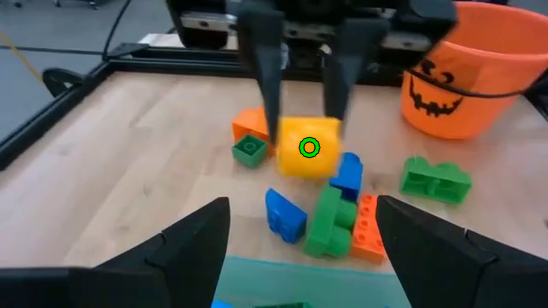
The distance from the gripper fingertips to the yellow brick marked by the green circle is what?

3.4 centimeters.

